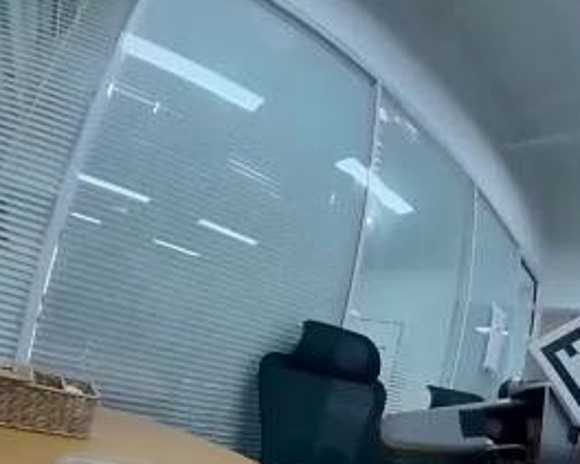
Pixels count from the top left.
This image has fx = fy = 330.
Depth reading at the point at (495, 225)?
269 centimeters
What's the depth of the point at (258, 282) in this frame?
115 centimeters
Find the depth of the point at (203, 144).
110 centimeters
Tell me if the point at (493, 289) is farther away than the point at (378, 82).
yes
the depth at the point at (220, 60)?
120 centimeters
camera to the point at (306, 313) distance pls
127 centimeters
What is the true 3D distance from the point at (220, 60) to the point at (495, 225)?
245 centimeters
